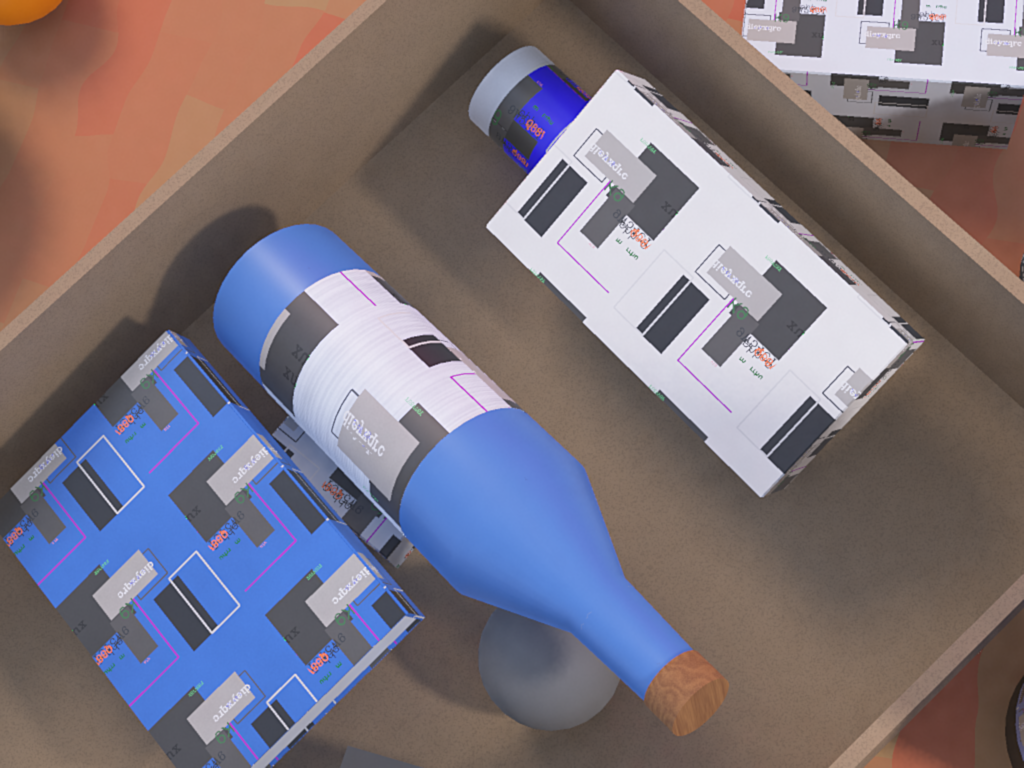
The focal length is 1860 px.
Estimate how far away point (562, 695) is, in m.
0.825
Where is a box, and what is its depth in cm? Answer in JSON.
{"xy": [702, 283], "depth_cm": 84.2}
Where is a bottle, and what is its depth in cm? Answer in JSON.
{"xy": [449, 458], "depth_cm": 77.9}
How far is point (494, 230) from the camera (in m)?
0.879
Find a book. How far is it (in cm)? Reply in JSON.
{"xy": [202, 565], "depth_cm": 84.7}
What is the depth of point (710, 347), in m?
0.842
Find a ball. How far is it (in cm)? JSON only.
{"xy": [541, 673], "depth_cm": 82.3}
